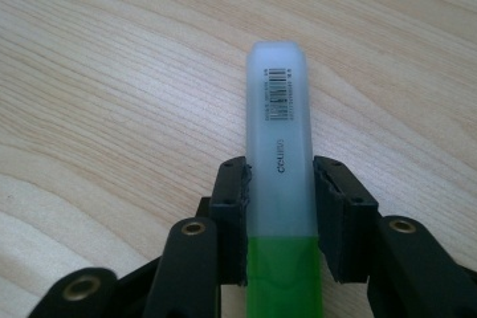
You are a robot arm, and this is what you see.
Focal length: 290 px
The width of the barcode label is 1.0 cm.
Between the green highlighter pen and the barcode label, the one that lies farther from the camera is the barcode label.
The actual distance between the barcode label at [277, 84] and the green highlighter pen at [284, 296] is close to 7.6 cm.
